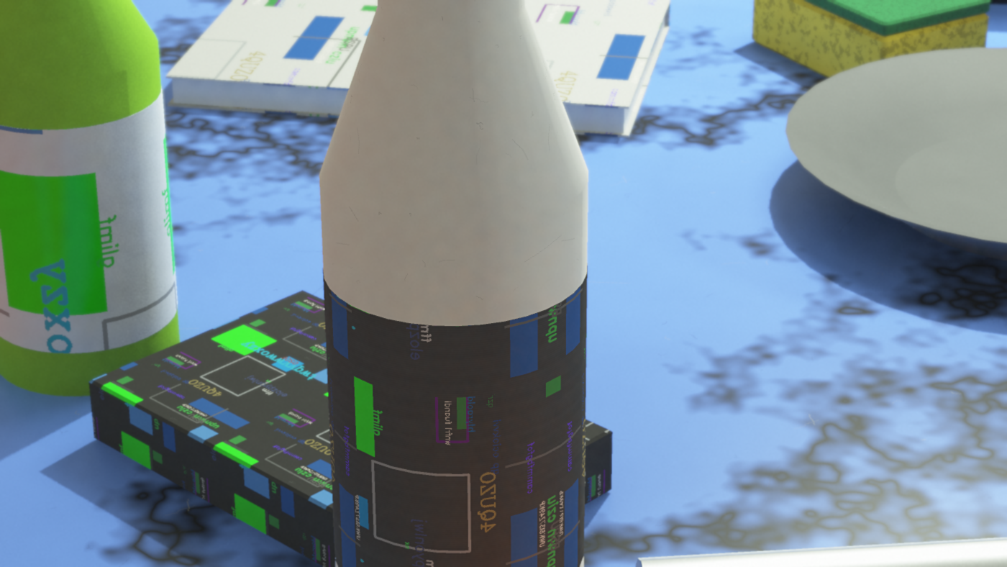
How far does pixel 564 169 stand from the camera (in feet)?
1.67

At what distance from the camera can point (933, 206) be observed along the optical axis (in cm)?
83.4

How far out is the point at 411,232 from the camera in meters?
0.50

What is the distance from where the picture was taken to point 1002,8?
103.4 centimetres

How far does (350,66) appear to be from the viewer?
3.074ft

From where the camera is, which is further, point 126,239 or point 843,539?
point 126,239

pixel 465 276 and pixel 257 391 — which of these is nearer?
pixel 465 276

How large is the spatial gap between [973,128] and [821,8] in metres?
0.09

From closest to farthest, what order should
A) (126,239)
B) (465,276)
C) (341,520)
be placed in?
1. (465,276)
2. (341,520)
3. (126,239)

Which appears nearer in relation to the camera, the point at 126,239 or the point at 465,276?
the point at 465,276

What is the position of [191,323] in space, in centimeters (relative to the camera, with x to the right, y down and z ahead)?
(-10.1, 1.3, 76.3)

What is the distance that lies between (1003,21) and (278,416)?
0.48 metres

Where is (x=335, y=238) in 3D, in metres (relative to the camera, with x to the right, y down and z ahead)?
(-0.037, -0.010, 0.514)

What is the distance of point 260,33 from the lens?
0.97m

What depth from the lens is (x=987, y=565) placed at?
585mm

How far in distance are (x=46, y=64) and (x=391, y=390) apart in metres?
0.21

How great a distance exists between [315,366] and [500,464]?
0.18m

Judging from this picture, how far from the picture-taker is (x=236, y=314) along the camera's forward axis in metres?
0.77

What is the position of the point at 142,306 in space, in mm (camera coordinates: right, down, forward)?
(-110, 7, 716)

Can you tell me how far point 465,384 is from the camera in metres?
0.51

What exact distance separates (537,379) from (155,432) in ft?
0.61

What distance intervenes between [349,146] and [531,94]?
1.62 inches

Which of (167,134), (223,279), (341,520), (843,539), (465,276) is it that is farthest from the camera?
(167,134)
